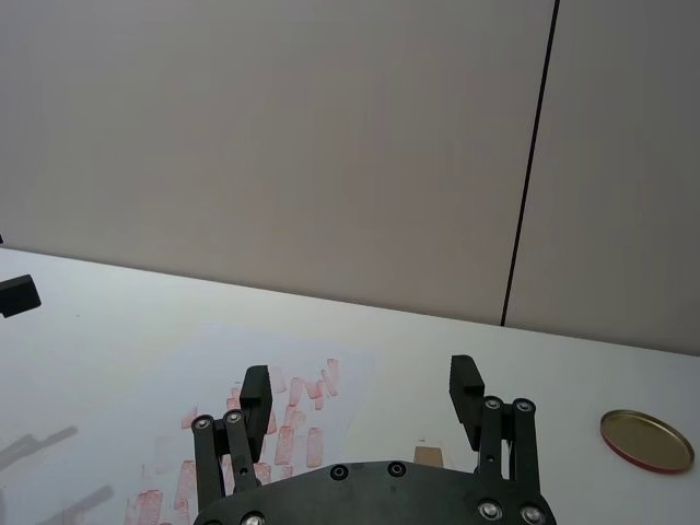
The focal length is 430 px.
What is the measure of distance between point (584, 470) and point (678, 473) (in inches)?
2.89

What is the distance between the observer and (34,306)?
0.33m

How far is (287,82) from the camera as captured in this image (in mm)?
497

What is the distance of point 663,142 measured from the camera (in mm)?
414

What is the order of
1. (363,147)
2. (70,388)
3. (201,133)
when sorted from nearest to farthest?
1. (70,388)
2. (363,147)
3. (201,133)

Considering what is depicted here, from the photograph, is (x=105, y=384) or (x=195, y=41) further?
(x=195, y=41)

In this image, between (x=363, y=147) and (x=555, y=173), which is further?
(x=363, y=147)

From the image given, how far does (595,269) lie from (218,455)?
47.7 centimetres

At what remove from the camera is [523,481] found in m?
0.11

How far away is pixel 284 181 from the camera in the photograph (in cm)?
54.6

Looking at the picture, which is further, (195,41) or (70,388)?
(195,41)

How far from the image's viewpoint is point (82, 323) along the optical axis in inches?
20.53

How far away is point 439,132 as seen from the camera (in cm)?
47.1

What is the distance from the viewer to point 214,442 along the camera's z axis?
0.429 ft

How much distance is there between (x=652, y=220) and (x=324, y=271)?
37.8 cm

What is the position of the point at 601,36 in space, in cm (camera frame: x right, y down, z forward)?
(23.6, -21.0, 39.6)

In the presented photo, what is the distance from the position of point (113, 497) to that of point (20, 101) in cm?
58.6

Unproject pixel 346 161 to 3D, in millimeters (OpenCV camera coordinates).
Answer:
(-1, -121, 514)

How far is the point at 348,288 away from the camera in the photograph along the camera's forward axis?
1.905 feet

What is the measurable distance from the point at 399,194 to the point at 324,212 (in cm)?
10.0

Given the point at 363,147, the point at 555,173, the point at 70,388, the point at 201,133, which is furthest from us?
the point at 201,133

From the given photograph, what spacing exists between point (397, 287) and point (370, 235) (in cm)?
7.7

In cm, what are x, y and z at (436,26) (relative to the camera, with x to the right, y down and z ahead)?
(9.1, -23.9, 43.1)
